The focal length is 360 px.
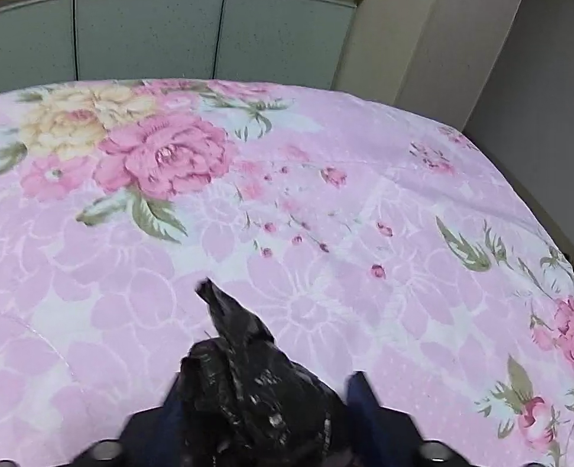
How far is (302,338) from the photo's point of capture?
0.14 metres

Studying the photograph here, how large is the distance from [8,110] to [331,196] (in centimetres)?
24.2

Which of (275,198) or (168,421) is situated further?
(275,198)

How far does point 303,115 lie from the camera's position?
0.886 feet

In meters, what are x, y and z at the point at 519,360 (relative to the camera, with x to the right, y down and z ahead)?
(0.125, 0.061, 0.156)

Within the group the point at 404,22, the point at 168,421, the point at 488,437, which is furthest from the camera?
the point at 404,22

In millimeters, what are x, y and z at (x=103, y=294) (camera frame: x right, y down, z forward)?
(-74, 23, 133)

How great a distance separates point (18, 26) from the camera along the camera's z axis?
581mm

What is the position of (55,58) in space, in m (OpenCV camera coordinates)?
(-0.547, -0.459, 0.690)

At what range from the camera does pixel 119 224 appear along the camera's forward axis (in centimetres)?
16.0

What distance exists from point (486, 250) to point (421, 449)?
0.18 m

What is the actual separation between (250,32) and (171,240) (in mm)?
894

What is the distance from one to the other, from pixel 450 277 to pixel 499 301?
0.116 feet

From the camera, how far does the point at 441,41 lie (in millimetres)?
757

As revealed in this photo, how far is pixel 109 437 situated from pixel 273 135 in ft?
0.66

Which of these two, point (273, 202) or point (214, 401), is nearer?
point (214, 401)

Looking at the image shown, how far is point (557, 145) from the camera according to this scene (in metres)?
1.59

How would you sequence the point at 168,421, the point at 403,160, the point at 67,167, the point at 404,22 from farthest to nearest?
the point at 404,22
the point at 403,160
the point at 67,167
the point at 168,421

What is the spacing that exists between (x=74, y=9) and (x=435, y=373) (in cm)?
95.5

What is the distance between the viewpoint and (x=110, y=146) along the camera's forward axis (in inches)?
7.69

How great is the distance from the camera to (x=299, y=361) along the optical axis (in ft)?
0.44

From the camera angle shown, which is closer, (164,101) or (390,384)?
(390,384)

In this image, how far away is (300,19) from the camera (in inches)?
34.82
